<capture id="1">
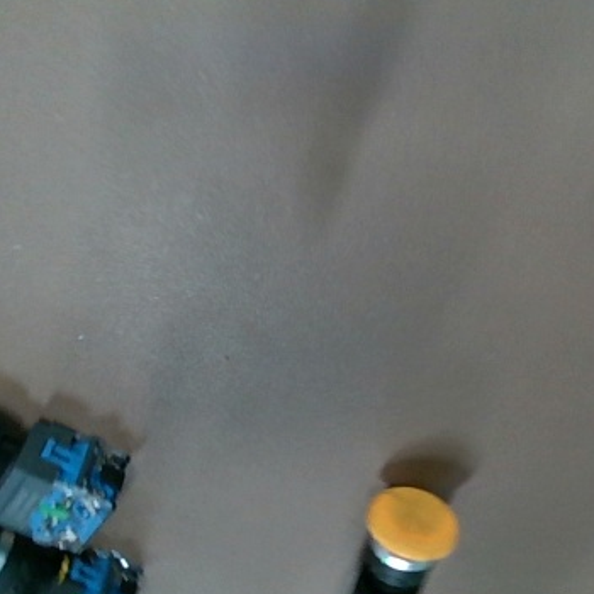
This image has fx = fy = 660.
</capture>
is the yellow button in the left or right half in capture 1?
Right.
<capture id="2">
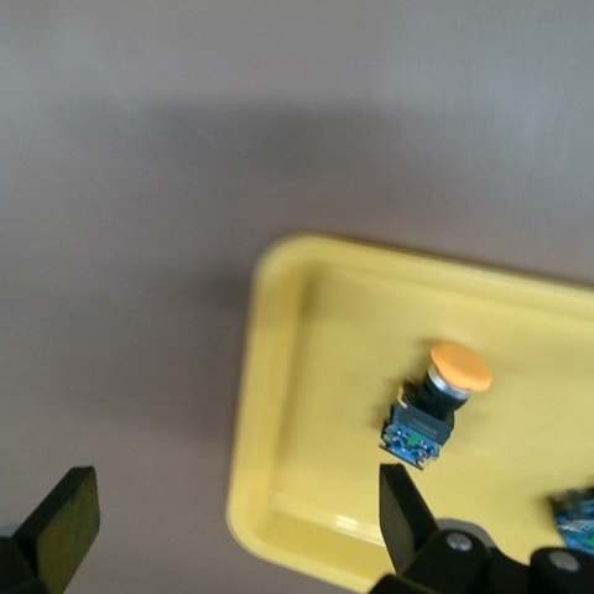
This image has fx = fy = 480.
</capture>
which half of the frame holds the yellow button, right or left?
Right.
